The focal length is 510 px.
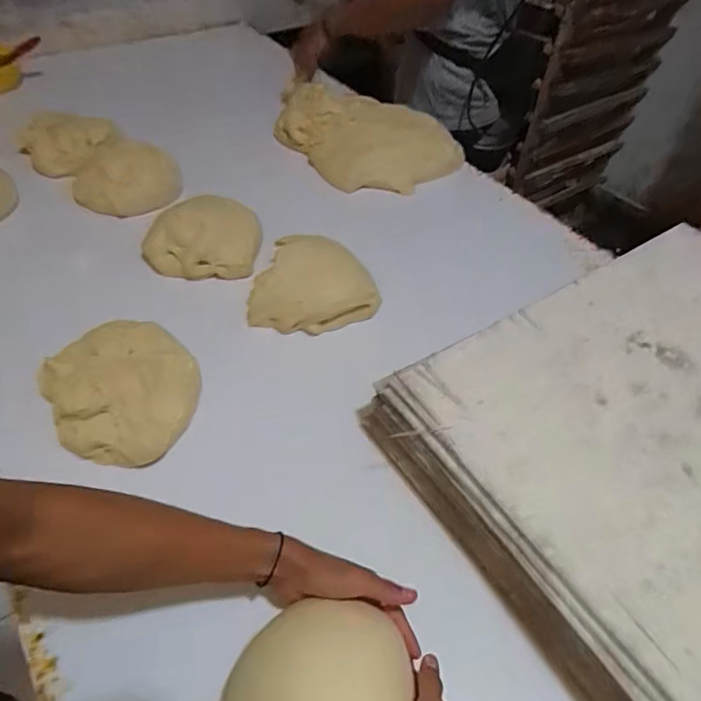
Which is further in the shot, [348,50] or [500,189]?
[348,50]

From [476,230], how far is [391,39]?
1.922ft

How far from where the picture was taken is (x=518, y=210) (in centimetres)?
100.1

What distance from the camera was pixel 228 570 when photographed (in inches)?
16.67

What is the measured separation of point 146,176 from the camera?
0.928 meters

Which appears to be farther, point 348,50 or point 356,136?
point 348,50

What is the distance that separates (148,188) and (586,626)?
912 mm

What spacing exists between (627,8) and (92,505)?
2.306 meters

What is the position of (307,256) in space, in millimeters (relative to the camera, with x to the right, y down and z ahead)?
(-65, -142, 770)

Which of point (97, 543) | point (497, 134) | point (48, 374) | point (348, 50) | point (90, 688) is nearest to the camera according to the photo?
point (97, 543)

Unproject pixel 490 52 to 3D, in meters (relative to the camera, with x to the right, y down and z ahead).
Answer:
(0.320, -0.684, 1.184)

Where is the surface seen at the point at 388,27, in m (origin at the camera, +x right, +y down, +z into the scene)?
(0.091, -0.771, 1.229)

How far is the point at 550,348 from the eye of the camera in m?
0.615

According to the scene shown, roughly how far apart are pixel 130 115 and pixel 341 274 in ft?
3.718

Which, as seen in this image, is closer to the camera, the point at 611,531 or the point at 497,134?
the point at 611,531

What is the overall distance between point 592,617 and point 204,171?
1.681 meters

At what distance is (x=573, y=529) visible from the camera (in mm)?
466

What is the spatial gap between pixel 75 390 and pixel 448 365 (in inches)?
17.42

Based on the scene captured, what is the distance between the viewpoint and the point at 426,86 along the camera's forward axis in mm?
1188

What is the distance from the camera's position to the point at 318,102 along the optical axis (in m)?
1.091

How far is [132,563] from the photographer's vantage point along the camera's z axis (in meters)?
0.382

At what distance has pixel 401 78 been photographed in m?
1.466

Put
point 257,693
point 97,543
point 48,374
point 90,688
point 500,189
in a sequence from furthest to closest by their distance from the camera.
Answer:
point 500,189, point 48,374, point 90,688, point 257,693, point 97,543
